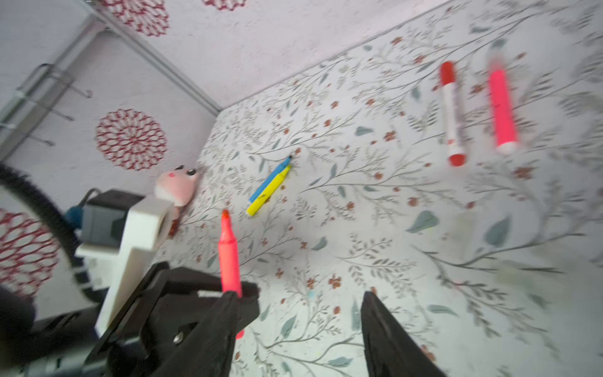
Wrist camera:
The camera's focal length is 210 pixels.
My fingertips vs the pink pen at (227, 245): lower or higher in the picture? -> lower
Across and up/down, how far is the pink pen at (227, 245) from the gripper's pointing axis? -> left: 5.7 cm, down: 3.2 cm
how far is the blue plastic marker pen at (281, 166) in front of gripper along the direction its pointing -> 30.7 cm
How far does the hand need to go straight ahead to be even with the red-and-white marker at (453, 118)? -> 18.7 cm
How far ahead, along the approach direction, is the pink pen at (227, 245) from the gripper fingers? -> 7.1 cm
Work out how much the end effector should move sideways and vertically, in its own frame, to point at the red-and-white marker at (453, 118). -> right: 18.2 cm, up: 4.0 cm
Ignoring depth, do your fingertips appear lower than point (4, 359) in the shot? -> no
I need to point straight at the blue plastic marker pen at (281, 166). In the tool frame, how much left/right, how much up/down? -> left: 3.0 cm, down: 6.6 cm
